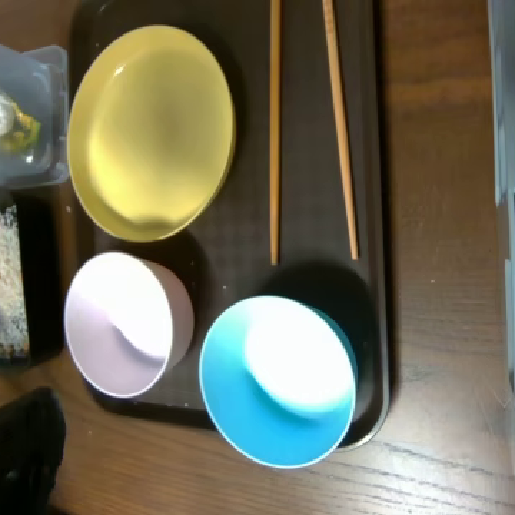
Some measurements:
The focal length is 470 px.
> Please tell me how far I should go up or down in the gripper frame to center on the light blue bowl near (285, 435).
down 19.6 cm
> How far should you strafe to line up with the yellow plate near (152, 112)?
left 11.9 cm
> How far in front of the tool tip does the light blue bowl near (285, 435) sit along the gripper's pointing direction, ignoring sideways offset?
~18.8 cm
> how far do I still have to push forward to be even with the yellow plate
~35.4 cm
